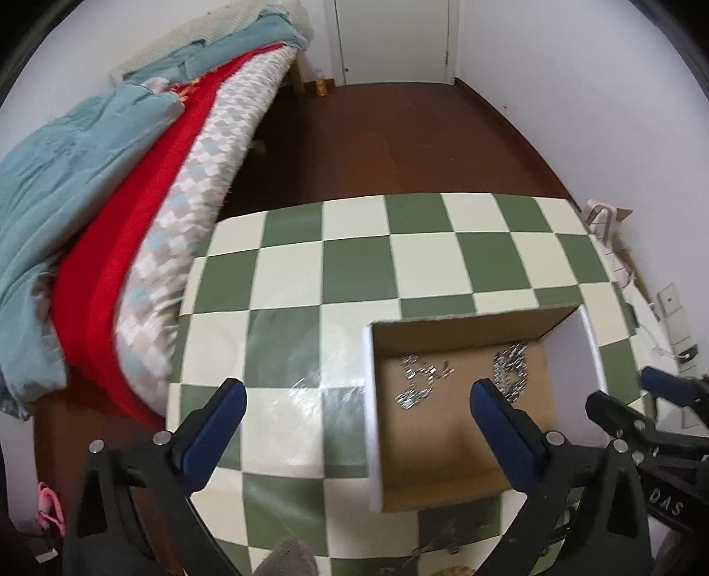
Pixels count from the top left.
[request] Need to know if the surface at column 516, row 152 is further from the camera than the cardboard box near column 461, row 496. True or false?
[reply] true
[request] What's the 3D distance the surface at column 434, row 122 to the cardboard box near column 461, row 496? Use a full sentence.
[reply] The distance from the surface at column 434, row 122 to the cardboard box near column 461, row 496 is 153.6 cm.
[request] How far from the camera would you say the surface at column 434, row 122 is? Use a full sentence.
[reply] The picture puts the surface at column 434, row 122 at a depth of 117.3 cm.
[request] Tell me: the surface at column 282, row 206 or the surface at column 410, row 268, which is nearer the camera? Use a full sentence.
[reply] From the camera's viewpoint, the closer of the surface at column 282, row 206 and the surface at column 410, row 268 is the surface at column 410, row 268.
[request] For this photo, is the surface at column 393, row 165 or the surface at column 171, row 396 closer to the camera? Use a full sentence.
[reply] Of the surface at column 393, row 165 and the surface at column 171, row 396, the shallower in depth is the surface at column 171, row 396.
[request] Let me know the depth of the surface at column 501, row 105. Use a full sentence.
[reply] Looking through the camera, the surface at column 501, row 105 is about 105.9 cm away.
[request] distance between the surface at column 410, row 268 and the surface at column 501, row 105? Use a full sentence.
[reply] The surface at column 410, row 268 and the surface at column 501, row 105 sit about 152.5 cm from each other.
